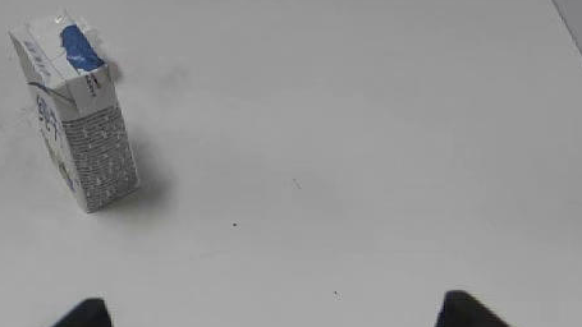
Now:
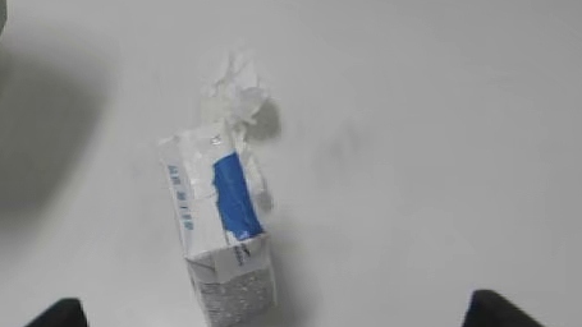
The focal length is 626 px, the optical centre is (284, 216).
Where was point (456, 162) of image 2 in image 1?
[265, 73]
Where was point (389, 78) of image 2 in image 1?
[203, 32]
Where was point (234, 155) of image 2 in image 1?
[75, 26]
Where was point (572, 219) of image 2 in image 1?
[357, 91]
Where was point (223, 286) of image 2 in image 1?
[84, 126]
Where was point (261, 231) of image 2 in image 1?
[104, 63]
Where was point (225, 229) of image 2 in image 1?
[76, 68]
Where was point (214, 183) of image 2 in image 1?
[62, 45]
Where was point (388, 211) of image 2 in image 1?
[220, 110]
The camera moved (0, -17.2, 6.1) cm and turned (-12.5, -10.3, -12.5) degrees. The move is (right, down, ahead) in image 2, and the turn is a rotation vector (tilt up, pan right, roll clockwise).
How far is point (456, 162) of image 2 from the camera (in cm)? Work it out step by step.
In image 1: (265, 73)
Lens distortion: small
Corrected for the turn = (265, 73) rotated by (12.5, 10.3, 12.5) degrees = (431, -72)
Disparity in y = -72 − 162 = -234 px
Pixels from centre = -72 − 216 = -288 px
Depth = (focal length × move down − pixels from centre × move ahead) ÷ disparity = (626 × (-17.2) − (-288) × 6.1) ÷ (-234) = (-10767.2 − (-1756.8)) ÷ (-234) = -9010.4 ÷ (-234) = 38.5 cm
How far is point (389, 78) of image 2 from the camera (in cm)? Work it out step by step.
In image 1: (203, 32)
Lens distortion: small
Corrected for the turn = (203, 32) rotated by (12.5, 10.3, 12.5) degrees = (375, -130)
Disparity in y = -130 − 78 = -208 px
Pixels from centre = -130 − 216 = -346 px
Depth = (focal length × move down − pixels from centre × move ahead) ÷ disparity = (626 × (-17.2) − (-346) × 6.1) ÷ (-208) = (-10767.2 − (-2110.6)) ÷ (-208) = -8656.6 ÷ (-208) = 41.6 cm
